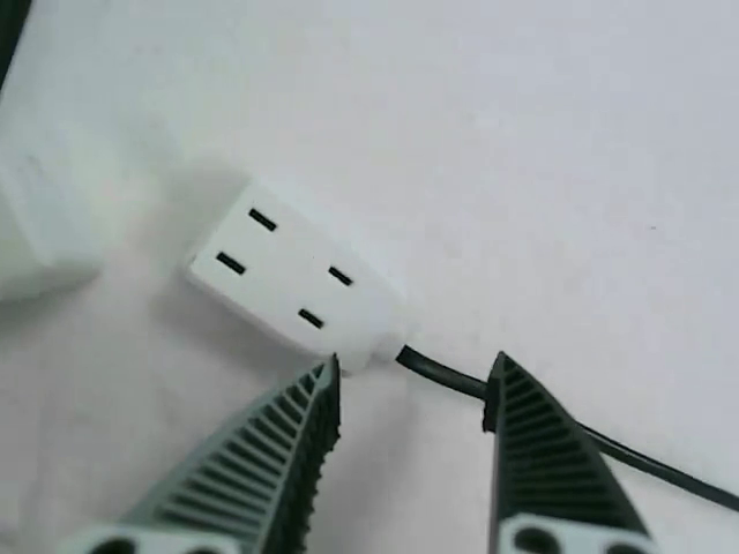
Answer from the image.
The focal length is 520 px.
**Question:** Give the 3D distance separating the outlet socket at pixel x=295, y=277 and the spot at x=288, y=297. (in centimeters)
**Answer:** 0.5

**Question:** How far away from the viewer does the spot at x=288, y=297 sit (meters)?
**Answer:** 0.132

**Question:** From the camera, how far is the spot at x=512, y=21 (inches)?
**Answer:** 6.3

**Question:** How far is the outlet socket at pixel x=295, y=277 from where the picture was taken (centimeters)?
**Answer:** 13.2

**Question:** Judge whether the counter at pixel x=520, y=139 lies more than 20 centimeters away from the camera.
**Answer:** no

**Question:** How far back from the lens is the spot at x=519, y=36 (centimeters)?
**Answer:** 16.1

